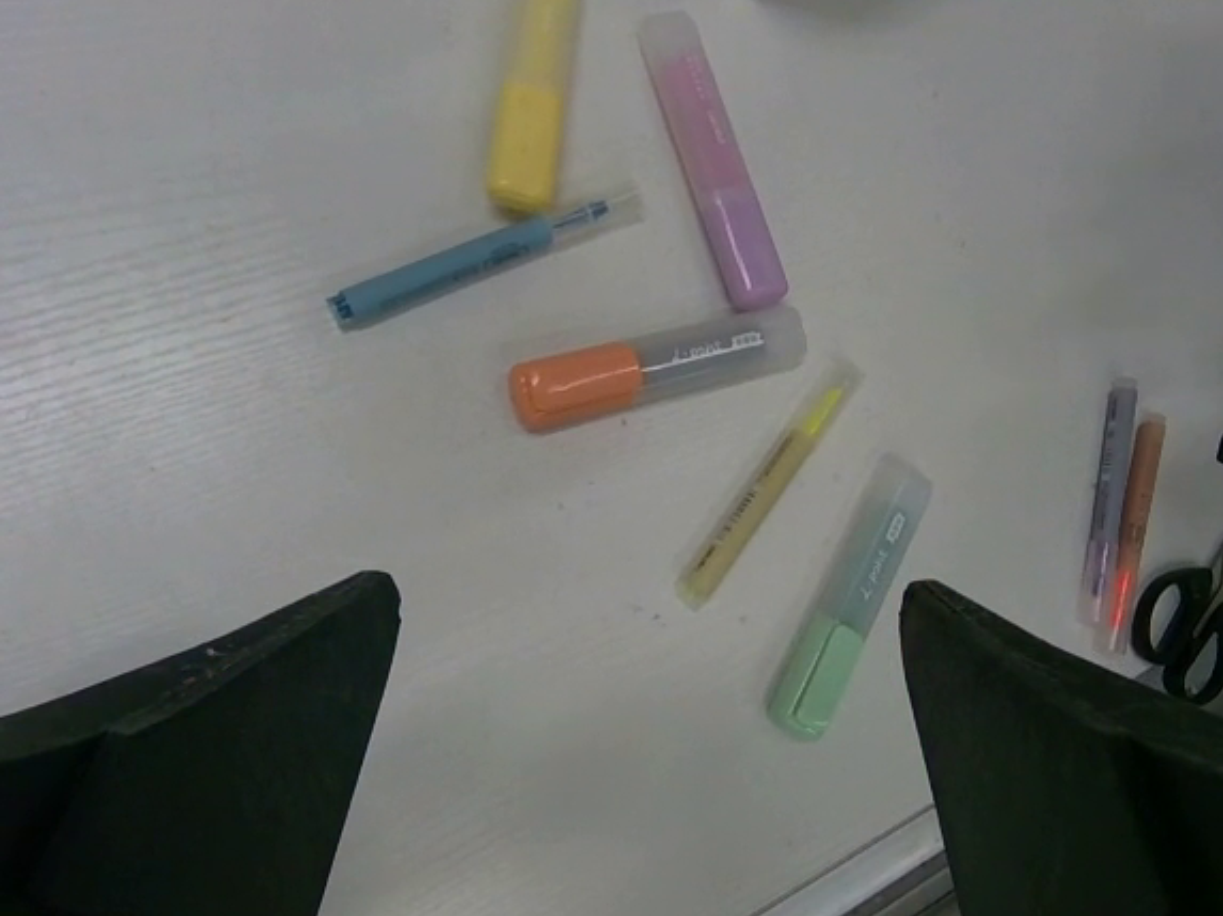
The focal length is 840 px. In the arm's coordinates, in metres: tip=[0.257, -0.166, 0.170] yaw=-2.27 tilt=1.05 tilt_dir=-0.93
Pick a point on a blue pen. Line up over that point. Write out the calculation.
Blue pen: at (434, 276)
Where the gripper would land: (493, 595)
Offset right in the image ~ -0.026 m
Offset up in the image ~ 0.106 m
Image right, in the arm's axes = (cos(yaw), sin(yaw)) = (cos(-2.27), sin(-2.27)) = (-0.644, -0.765)
Image up, in the arm's axes = (-sin(yaw), cos(yaw)) = (0.765, -0.644)
Move = offset right * image right + offset up * image up = -0.026 * (-0.644, -0.765) + 0.106 * (0.765, -0.644) = (0.098, -0.048) m
Target = tip + move = (0.257, -0.166) + (0.098, -0.048) = (0.355, -0.214) m
Length of the move = sqrt(0.098**2 + (-0.048)**2) = 0.109 m
Already lined up (within 0.02 m)? 0.109 >= 0.02, so no
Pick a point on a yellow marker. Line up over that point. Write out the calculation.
Yellow marker: at (528, 131)
Where the gripper would land: (493, 595)
Offset right in the image ~ 0.002 m
Offset up in the image ~ 0.160 m
Image right, in the arm's axes = (cos(yaw), sin(yaw)) = (cos(-2.27), sin(-2.27)) = (-0.644, -0.765)
Image up, in the arm's axes = (-sin(yaw), cos(yaw)) = (0.765, -0.644)
Move = offset right * image right + offset up * image up = 0.002 * (-0.644, -0.765) + 0.160 * (0.765, -0.644) = (0.121, -0.105) m
Target = tip + move = (0.257, -0.166) + (0.121, -0.105) = (0.378, -0.271) m
Length of the move = sqrt(0.121**2 + (-0.105)**2) = 0.160 m
Already lined up (within 0.02 m)? 0.160 >= 0.02, so no
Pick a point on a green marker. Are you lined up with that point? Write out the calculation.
Green marker: at (827, 650)
Where the gripper would land: (493, 595)
Offset right in the image ~ 0.125 m
Offset up in the image ~ -0.020 m
Image right, in the arm's axes = (cos(yaw), sin(yaw)) = (cos(-2.27), sin(-2.27)) = (-0.644, -0.765)
Image up, in the arm's axes = (-sin(yaw), cos(yaw)) = (0.765, -0.644)
Move = offset right * image right + offset up * image up = 0.125 * (-0.644, -0.765) + (-0.020) * (0.765, -0.644) = (-0.096, -0.083) m
Target = tip + move = (0.257, -0.166) + (-0.096, -0.083) = (0.161, -0.249) m
Length of the move = sqrt((-0.096)**2 + (-0.083)**2) = 0.127 m
Lined up (within 0.02 m)? 0.127 >= 0.02, so no
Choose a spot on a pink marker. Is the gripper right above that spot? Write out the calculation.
Pink marker: at (671, 41)
Where the gripper would land: (493, 595)
Offset right in the image ~ 0.057 m
Offset up in the image ~ 0.212 m
Image right, in the arm's axes = (cos(yaw), sin(yaw)) = (cos(-2.27), sin(-2.27)) = (-0.644, -0.765)
Image up, in the arm's axes = (-sin(yaw), cos(yaw)) = (0.765, -0.644)
Move = offset right * image right + offset up * image up = 0.057 * (-0.644, -0.765) + 0.212 * (0.765, -0.644) = (0.125, -0.180) m
Target = tip + move = (0.257, -0.166) + (0.125, -0.180) = (0.382, -0.346) m
Length of the move = sqrt(0.125**2 + (-0.180)**2) = 0.219 m
Lined up (within 0.02 m)? 0.219 >= 0.02, so no
